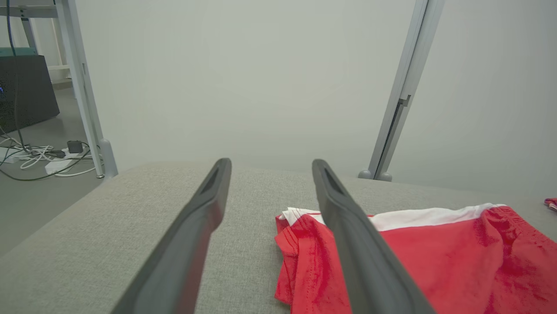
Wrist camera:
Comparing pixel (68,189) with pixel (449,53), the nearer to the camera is pixel (449,53).
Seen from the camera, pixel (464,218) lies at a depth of 0.27 meters.
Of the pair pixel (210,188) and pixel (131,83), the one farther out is pixel (131,83).
